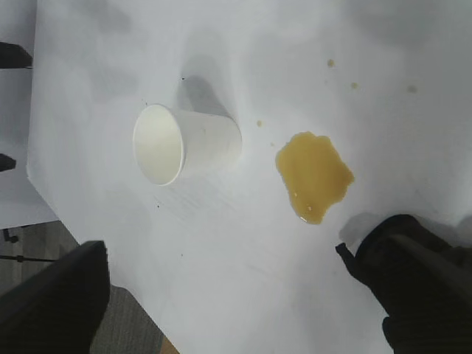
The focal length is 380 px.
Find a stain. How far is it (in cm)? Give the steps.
Position in the image: (317, 177)
Endpoints: (290, 141), (331, 204)
Size in the image = √((331 − 290)² + (204 − 141)²) = 75 px
Actual size ≈ 6.3 cm
Distance = focal length × actual size / size in the image = 380 × 6.3 / 75 = 31.9 cm
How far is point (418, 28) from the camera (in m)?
0.246
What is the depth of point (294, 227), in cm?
32.2
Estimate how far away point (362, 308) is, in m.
0.285
